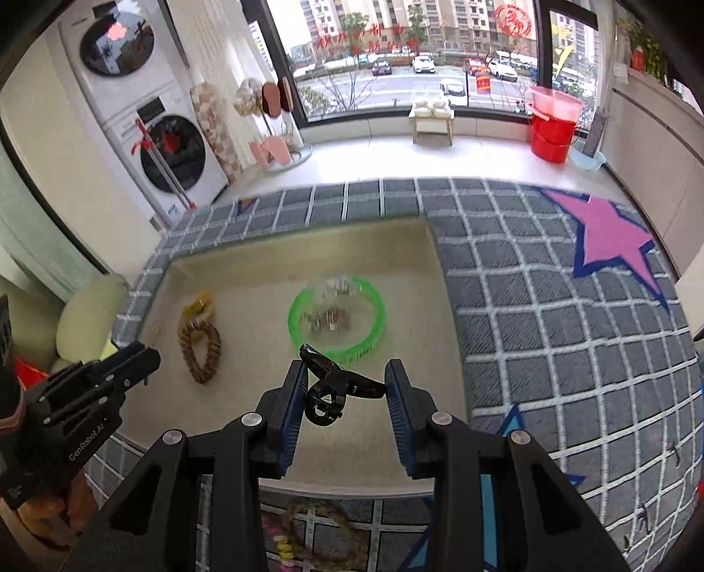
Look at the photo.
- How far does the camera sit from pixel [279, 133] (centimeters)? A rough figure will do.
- 152cm.
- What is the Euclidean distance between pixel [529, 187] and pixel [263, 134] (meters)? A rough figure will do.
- 1.78m.
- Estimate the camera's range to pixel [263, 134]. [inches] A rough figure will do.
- 60in.
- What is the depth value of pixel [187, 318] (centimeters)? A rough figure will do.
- 25cm.
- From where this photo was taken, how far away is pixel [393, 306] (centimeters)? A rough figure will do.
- 21cm.
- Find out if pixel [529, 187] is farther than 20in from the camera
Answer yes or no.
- No.
